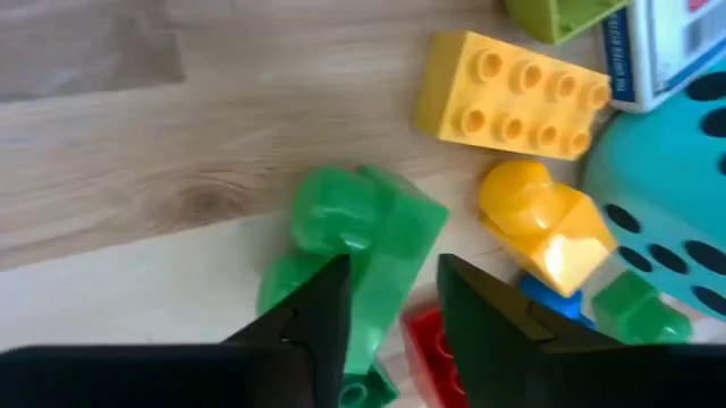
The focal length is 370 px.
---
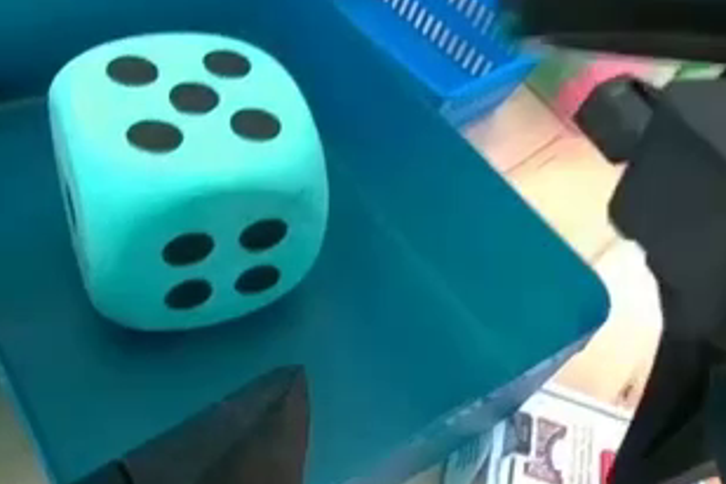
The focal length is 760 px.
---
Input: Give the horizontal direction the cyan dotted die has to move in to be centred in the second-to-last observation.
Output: left
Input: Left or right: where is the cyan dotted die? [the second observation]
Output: left
